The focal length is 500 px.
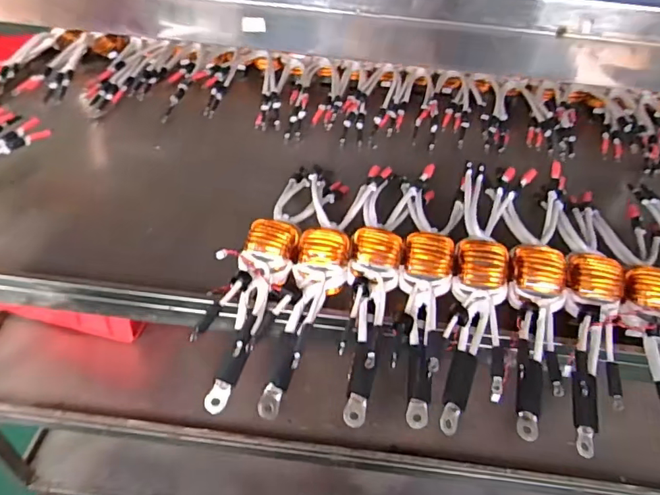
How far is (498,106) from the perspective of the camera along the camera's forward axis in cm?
102.3

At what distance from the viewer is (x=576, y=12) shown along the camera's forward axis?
0.373 m

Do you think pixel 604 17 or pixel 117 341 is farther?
pixel 117 341

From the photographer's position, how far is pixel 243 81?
3.769 ft

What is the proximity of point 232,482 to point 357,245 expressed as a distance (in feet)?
2.972

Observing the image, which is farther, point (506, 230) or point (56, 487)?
point (56, 487)

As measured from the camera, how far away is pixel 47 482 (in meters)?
1.219

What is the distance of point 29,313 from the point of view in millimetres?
1087

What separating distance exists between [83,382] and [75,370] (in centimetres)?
3.8

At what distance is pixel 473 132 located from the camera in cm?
95.6

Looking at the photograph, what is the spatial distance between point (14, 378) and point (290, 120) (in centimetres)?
74.1

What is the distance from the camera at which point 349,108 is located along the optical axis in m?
0.986

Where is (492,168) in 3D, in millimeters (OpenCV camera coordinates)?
(290, -142, 887)

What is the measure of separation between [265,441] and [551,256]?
605 millimetres

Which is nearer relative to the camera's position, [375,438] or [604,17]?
[604,17]

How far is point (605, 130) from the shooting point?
3.302 feet

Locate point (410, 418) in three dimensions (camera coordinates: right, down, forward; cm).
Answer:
(9.2, 19.5, 56.4)

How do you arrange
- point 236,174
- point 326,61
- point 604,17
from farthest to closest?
point 326,61, point 236,174, point 604,17

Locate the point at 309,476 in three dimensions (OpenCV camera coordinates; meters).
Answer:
(-0.052, 0.592, 1.282)

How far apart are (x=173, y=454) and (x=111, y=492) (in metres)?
0.171

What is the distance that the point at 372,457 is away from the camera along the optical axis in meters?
0.899

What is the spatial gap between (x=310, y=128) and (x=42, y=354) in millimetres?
722

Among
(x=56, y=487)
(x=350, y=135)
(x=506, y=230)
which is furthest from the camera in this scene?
(x=56, y=487)
